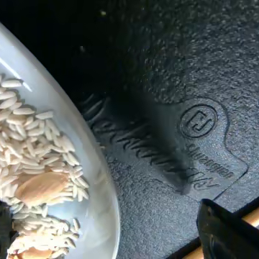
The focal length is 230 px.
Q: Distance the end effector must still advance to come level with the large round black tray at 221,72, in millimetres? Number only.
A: 8
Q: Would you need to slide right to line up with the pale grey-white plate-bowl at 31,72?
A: no
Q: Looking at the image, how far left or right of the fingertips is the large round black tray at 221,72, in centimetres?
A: right 4.0
